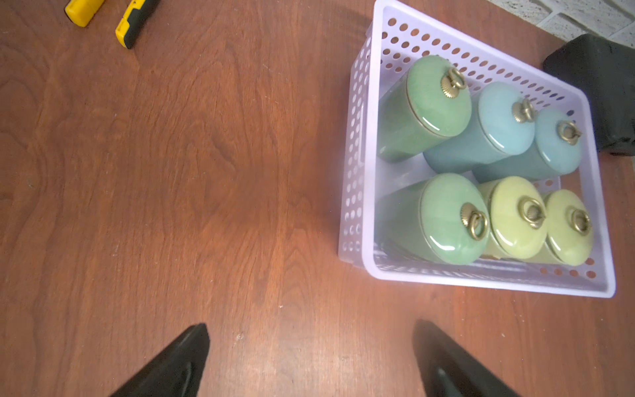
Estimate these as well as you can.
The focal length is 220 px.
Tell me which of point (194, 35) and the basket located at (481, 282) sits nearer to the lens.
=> The basket located at (481, 282).
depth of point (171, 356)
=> 7.2 centimetres.
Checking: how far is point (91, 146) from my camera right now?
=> 19.9 centimetres.
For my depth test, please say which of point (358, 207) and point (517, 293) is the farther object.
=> Point (517, 293).
